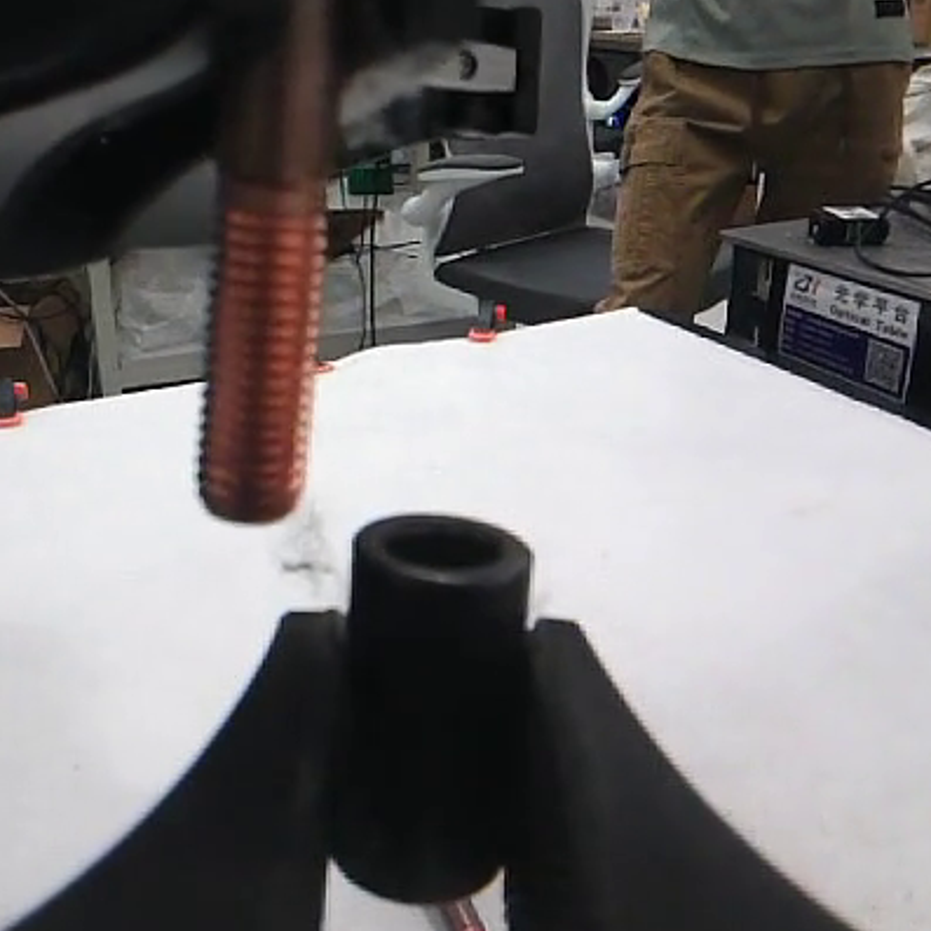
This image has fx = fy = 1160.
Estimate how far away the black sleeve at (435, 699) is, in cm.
11.3
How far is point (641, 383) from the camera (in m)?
0.804
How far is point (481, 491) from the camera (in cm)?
63.6
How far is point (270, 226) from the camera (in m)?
0.118
